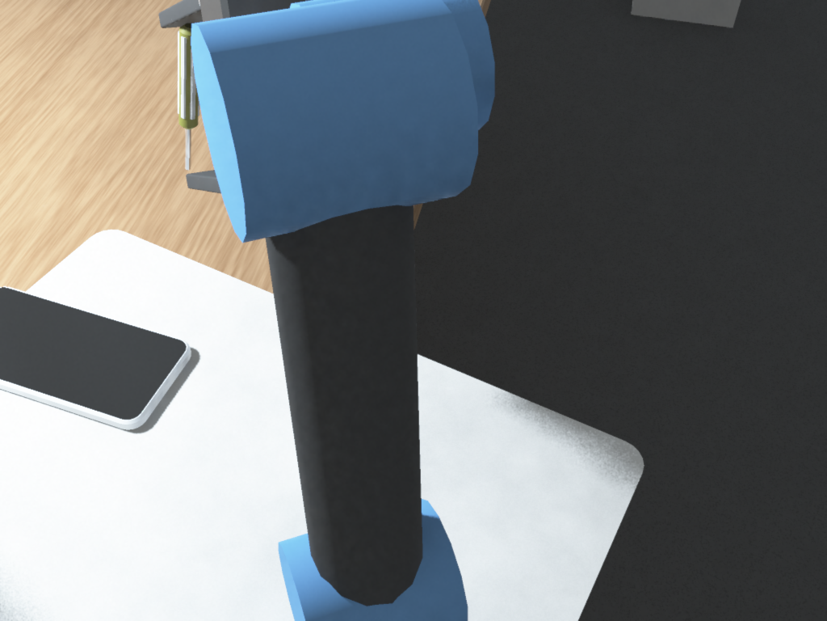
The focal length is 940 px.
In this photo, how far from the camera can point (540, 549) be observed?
1.656 ft

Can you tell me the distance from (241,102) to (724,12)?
223.0 centimetres

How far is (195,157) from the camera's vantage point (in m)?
0.738

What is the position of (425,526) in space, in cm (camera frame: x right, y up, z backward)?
(0.4, -8.2, -35.8)

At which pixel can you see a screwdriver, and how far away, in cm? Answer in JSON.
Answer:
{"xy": [186, 89], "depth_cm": 57.3}

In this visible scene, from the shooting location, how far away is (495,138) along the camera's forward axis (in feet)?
6.213

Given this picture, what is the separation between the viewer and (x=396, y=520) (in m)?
0.318

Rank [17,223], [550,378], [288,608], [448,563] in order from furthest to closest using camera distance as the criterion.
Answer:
[550,378] > [17,223] > [288,608] > [448,563]

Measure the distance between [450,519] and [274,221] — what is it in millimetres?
321

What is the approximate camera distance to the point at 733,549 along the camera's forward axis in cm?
125.8

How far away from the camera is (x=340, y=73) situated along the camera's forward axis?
0.218m

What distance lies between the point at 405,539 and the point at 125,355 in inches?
12.26

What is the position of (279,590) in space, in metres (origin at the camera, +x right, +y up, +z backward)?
(-0.069, -0.143, -0.484)

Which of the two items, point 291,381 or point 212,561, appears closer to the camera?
point 291,381

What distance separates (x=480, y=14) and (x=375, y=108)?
4.67 inches

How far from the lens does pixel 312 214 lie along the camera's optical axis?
23.3 cm

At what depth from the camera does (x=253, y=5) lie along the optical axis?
42.5 centimetres

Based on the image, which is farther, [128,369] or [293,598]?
[128,369]
